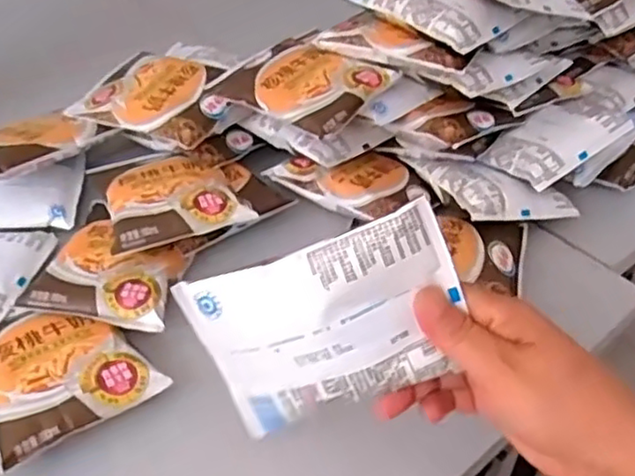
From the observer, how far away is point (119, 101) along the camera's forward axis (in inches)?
21.31

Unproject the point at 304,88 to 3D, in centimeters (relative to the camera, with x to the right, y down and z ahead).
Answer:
(-1.0, -11.5, 51.3)

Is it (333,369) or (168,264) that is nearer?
(333,369)

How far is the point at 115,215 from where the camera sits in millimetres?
473

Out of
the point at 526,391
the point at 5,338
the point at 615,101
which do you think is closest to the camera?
the point at 526,391

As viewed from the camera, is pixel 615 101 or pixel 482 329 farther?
pixel 615 101

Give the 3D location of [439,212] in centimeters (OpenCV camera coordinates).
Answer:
(9.6, -2.0, 52.4)

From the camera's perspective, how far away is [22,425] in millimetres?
374

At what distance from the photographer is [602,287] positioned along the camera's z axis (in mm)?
505

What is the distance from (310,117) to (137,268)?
0.546ft

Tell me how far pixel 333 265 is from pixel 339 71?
0.252 meters

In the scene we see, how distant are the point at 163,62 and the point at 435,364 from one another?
366mm

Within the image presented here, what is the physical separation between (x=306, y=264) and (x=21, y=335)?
0.210m

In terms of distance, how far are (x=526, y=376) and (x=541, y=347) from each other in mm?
15

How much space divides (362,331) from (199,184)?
8.07 inches

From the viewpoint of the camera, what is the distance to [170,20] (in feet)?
2.821

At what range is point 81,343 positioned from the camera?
1.355 feet

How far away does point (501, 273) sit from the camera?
0.466 metres

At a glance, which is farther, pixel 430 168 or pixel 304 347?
pixel 430 168

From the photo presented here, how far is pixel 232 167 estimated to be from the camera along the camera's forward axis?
1.761ft

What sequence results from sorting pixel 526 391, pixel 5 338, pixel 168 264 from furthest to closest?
pixel 168 264, pixel 5 338, pixel 526 391

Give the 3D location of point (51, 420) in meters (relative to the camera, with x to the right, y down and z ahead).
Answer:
(-0.150, 0.103, 0.377)

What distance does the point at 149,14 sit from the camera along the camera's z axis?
85.0cm
